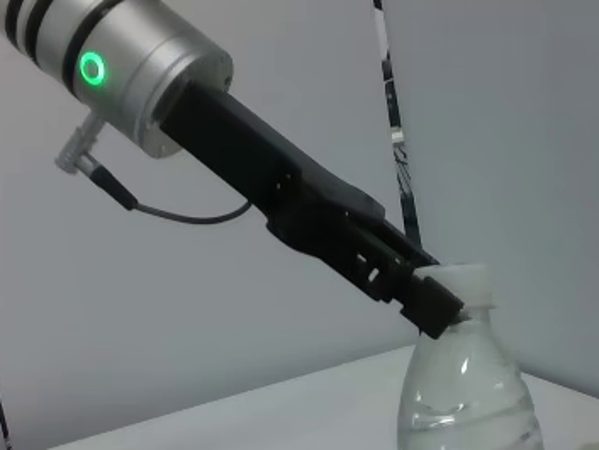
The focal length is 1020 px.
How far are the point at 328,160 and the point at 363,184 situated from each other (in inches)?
1.70

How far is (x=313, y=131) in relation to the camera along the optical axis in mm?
964

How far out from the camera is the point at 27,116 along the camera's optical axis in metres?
0.88

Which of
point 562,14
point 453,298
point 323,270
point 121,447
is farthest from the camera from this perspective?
point 323,270

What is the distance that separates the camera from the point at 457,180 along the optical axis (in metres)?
0.92

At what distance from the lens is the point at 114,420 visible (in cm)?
93.2

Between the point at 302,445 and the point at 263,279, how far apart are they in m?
0.22

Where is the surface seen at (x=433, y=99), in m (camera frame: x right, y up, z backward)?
(0.120, 0.113, -0.926)

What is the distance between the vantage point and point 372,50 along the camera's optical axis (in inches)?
38.40

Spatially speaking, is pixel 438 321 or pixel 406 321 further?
pixel 406 321

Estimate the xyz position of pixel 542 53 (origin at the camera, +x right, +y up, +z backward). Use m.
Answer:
(0.180, 0.127, -0.768)

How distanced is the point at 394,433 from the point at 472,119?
27.7 cm

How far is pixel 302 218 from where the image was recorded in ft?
1.40

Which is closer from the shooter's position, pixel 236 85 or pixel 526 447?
pixel 526 447

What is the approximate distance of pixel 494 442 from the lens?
40.4 centimetres

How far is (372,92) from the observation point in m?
0.98

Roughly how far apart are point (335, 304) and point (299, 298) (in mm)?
38

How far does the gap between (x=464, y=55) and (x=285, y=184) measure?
1.572 ft

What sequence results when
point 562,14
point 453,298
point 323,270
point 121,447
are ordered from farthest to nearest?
point 323,270 → point 121,447 → point 562,14 → point 453,298

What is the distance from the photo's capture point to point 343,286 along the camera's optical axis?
993 mm

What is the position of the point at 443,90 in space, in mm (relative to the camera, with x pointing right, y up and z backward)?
(127, 118, -908)

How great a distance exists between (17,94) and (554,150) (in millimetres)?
441
